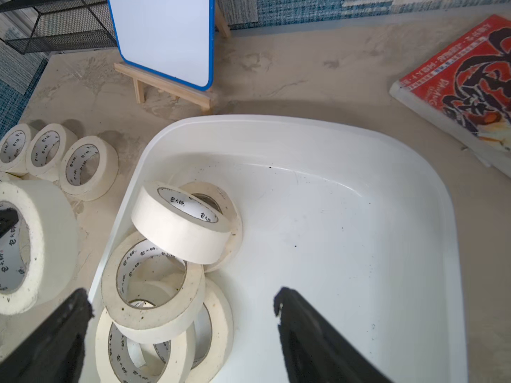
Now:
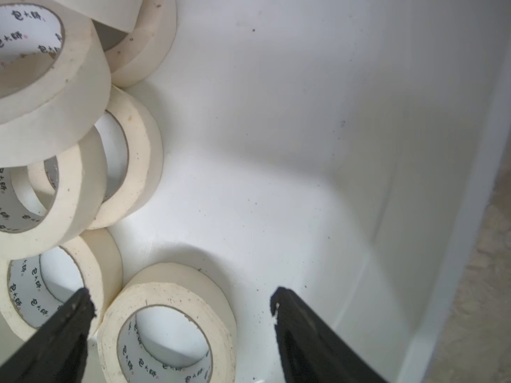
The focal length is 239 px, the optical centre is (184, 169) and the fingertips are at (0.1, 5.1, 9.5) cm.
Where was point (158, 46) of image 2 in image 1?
[232, 254]
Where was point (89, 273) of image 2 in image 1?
out of view
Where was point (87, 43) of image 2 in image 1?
[199, 272]
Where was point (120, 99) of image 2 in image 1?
[208, 290]
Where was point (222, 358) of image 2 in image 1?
out of view
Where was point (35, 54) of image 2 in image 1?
[157, 255]
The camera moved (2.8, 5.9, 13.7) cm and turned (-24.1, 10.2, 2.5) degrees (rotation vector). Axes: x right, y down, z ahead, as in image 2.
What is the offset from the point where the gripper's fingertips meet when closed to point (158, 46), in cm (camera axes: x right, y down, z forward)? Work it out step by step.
Same point in image 1: (232, 254)
Lens distortion: small, but non-square pixels can throw off triangulation
Depth ≈ 19.8 cm
Right of the camera ≈ -2.1 cm
Down from the camera ≈ -9.5 cm
From the fingertips = (right, down, depth) - fingertips = (-2.1, -9.5, 19.8) - (0.1, 5.1, 9.5) = (-2.2, -14.6, 10.3) cm
Between the fingers? no
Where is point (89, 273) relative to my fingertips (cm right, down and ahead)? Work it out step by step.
Same point in image 1: out of view, so can't triangulate
Depth ≈ 20.7 cm
Right of the camera ≈ -8.2 cm
Down from the camera ≈ 8.4 cm
From the fingertips = (right, down, depth) - fingertips = (-8.2, 8.4, 20.7) - (0.1, 5.1, 9.5) = (-8.3, 3.3, 11.2) cm
Between the fingers? no
